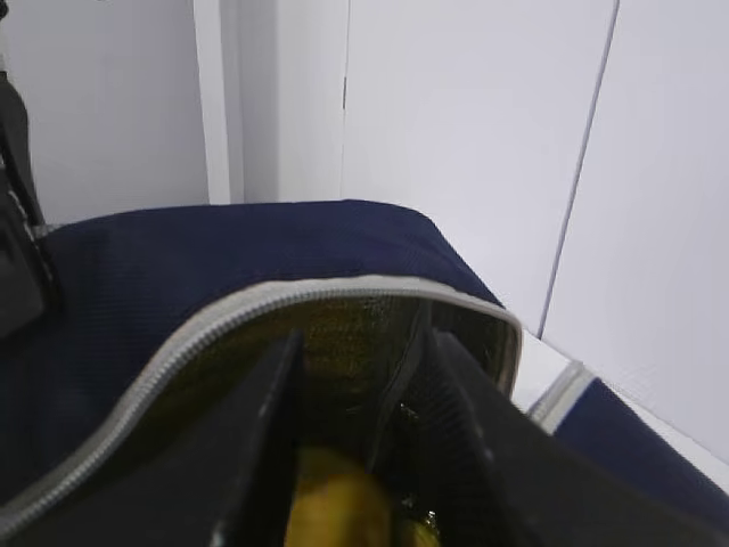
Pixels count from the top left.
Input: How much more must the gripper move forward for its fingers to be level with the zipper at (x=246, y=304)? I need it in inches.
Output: 0.6 inches
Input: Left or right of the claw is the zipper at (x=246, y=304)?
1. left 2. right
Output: 1.
